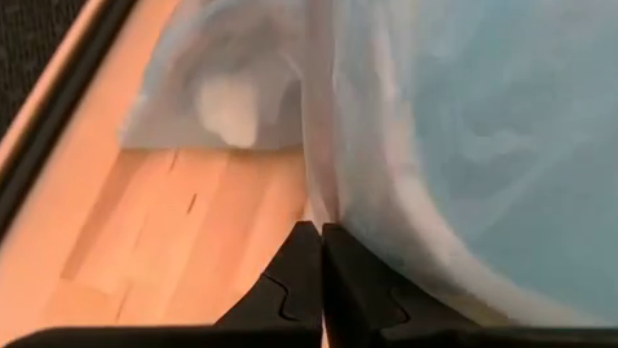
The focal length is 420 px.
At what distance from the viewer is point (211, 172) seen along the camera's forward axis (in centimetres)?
35.8

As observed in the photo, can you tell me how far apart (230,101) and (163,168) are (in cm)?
8.2

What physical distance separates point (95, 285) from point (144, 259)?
0.041 metres

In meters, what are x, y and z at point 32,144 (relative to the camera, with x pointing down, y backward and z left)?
(-0.025, -0.333, 0.230)

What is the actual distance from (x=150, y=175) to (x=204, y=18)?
0.136 metres

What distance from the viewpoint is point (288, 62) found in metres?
0.331

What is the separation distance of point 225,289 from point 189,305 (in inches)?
1.19

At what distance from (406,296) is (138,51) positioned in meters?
0.388

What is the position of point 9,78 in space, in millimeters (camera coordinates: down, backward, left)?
(-148, -619, 465)

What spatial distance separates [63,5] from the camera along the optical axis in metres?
0.673

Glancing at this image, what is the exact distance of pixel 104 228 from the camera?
12.99 inches

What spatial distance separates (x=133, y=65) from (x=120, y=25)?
4.7 centimetres

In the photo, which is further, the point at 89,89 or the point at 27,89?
the point at 27,89

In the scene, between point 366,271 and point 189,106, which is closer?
point 366,271

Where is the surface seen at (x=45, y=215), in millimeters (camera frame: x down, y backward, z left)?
(34, -326, 214)

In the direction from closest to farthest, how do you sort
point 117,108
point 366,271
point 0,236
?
1. point 366,271
2. point 0,236
3. point 117,108

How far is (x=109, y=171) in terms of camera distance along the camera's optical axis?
34.5 centimetres

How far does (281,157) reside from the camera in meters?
0.371

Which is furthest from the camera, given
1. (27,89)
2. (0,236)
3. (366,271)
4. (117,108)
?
(27,89)

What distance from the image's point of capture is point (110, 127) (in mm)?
358

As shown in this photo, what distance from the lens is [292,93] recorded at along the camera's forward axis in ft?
1.142

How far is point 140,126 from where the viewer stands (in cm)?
33.9

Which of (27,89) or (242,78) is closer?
(242,78)
